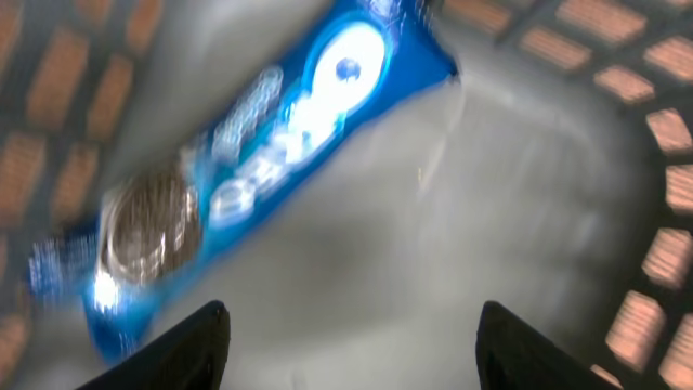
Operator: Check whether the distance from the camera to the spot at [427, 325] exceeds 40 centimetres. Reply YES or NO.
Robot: NO.
